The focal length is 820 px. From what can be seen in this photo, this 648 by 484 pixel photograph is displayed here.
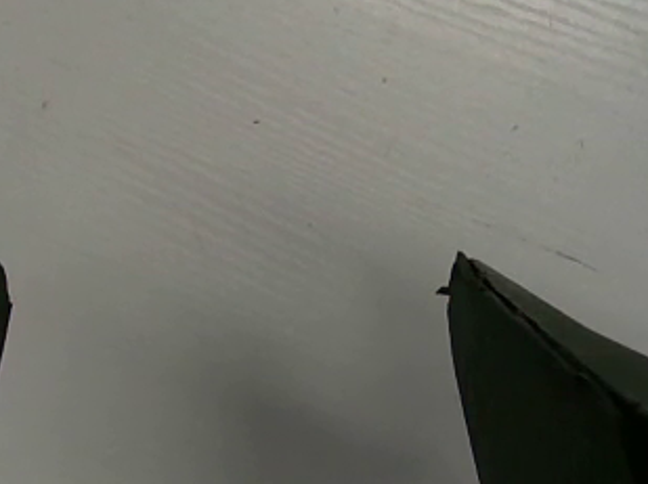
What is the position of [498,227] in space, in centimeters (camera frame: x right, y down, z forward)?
(5.1, -0.5, 24.9)

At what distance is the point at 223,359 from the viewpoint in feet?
0.880

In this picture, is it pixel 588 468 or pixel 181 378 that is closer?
pixel 588 468

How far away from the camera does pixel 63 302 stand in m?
0.273

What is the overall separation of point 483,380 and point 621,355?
0.032 meters

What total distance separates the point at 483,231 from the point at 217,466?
116mm

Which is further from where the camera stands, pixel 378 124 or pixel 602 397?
pixel 378 124

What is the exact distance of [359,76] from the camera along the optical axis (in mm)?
248

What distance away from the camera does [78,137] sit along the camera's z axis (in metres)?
0.263

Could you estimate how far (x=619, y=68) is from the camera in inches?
9.35

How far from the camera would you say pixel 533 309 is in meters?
0.121

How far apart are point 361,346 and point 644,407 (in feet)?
0.580

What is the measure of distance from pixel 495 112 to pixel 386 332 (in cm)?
7.5

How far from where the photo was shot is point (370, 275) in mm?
257

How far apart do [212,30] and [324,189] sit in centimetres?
6.1

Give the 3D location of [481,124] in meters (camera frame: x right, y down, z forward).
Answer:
(0.046, -0.035, 0.245)

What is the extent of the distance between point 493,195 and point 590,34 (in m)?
0.054

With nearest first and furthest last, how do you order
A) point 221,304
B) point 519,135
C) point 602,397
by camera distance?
1. point 602,397
2. point 519,135
3. point 221,304

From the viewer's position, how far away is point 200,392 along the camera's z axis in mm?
271

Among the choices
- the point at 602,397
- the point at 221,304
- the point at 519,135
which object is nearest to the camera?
the point at 602,397

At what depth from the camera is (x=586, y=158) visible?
0.796ft

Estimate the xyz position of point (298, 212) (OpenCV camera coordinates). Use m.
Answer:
(-0.008, -0.009, 0.257)

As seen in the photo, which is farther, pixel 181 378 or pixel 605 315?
pixel 181 378
